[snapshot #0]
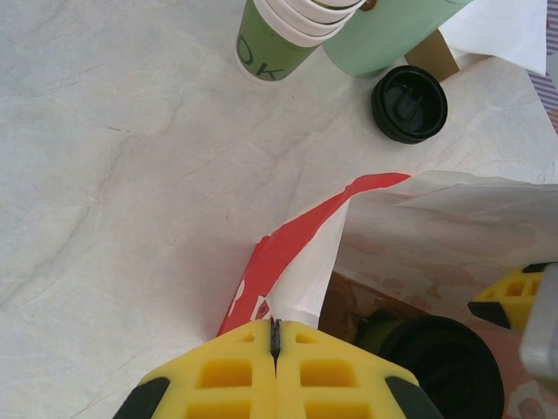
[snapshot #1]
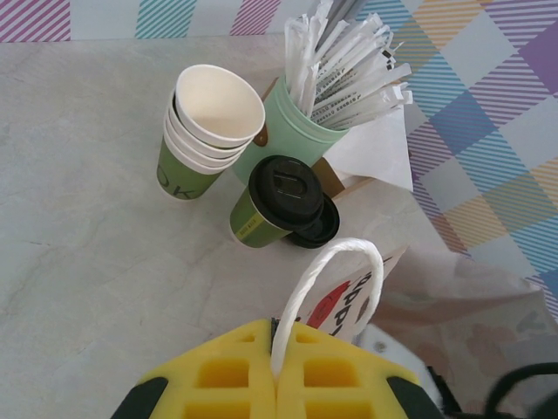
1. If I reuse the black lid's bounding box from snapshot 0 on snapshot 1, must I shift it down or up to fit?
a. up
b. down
b.
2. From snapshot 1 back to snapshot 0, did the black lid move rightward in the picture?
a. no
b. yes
b.
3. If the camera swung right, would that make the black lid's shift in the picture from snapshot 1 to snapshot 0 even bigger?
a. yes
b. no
b.
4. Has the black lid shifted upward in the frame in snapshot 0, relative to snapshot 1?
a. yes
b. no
a.
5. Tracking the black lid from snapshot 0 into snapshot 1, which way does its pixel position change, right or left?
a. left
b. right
a.
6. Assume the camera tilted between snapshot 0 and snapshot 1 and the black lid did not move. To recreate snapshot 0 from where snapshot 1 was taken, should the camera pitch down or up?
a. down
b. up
a.
